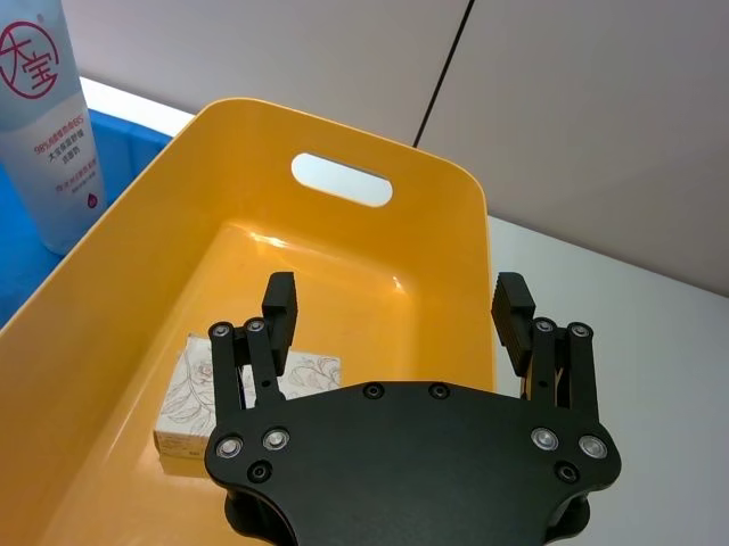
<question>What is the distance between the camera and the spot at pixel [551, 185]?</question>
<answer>42.8 centimetres</answer>
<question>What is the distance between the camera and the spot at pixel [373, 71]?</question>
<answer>39.7 centimetres</answer>
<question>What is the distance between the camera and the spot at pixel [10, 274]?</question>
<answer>32.1 centimetres</answer>
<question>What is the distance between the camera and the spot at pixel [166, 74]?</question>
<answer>44.8 centimetres</answer>
